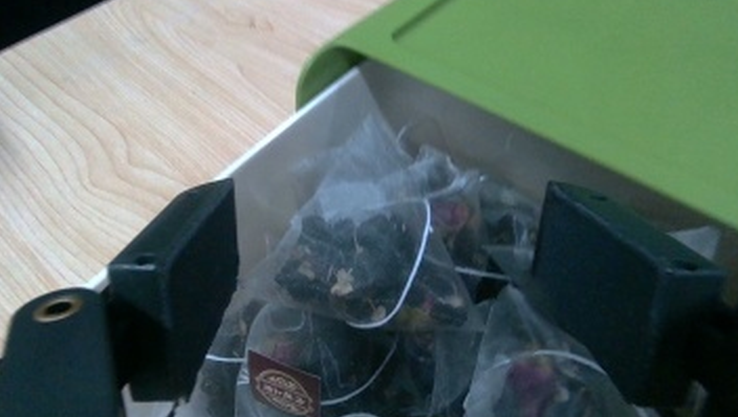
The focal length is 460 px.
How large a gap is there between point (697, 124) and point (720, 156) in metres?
0.011

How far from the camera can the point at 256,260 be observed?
145mm

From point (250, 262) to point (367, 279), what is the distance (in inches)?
1.96

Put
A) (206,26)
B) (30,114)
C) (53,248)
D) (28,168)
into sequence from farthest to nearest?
1. (206,26)
2. (30,114)
3. (28,168)
4. (53,248)

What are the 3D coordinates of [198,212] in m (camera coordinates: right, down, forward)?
(-0.032, 0.001, 0.083)

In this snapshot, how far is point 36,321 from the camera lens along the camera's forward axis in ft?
0.199

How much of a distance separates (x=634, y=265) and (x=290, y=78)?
0.956 ft

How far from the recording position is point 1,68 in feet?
1.111

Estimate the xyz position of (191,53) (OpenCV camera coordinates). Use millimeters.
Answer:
(-140, -123, 347)

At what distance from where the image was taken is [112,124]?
11.75 inches

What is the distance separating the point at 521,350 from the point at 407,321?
2.7 centimetres

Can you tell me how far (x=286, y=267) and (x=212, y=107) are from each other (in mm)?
231

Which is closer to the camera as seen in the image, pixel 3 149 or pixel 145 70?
pixel 3 149

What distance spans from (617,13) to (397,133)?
0.081 meters

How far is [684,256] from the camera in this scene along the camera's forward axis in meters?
0.070

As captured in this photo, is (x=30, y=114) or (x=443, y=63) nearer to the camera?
(x=443, y=63)

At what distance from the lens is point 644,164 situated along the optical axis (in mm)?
105

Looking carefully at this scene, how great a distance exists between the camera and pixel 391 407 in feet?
0.409

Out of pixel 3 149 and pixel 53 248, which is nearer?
pixel 53 248

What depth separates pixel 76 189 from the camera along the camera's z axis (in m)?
0.265

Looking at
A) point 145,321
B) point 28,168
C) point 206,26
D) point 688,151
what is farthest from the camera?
point 206,26

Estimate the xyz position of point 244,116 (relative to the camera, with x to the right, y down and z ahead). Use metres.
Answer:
(-0.085, -0.063, 0.303)

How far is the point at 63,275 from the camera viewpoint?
231 millimetres
